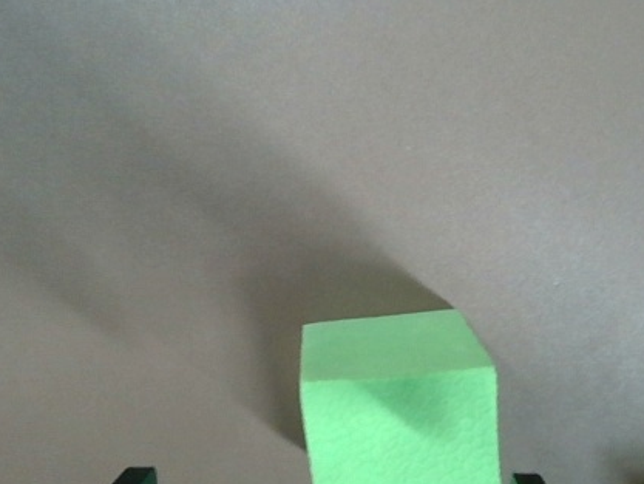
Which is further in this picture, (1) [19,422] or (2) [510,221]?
(1) [19,422]

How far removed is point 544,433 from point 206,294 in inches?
5.81

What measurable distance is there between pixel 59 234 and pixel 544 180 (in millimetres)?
181

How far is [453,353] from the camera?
18.4 cm

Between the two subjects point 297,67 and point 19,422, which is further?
point 19,422

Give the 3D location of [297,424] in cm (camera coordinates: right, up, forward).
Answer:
(-1.0, -7.4, 23.9)

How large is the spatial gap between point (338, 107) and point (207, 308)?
0.09 metres

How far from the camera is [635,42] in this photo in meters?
0.21

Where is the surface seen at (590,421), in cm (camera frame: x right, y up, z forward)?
(11.1, -7.4, 23.4)

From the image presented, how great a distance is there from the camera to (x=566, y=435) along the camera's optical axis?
236 millimetres

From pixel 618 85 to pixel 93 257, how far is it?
0.667 feet

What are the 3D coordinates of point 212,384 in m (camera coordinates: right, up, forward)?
(-0.043, -0.056, 0.238)

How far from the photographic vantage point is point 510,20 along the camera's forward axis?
0.687ft

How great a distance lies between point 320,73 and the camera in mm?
216

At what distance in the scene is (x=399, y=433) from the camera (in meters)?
0.18

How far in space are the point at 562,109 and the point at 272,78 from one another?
10.5cm

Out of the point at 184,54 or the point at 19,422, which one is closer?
the point at 184,54

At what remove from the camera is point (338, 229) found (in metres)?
0.23

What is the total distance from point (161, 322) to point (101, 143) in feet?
0.23

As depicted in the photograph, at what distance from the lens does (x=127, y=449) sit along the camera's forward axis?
244 millimetres

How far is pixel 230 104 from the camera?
0.22 metres
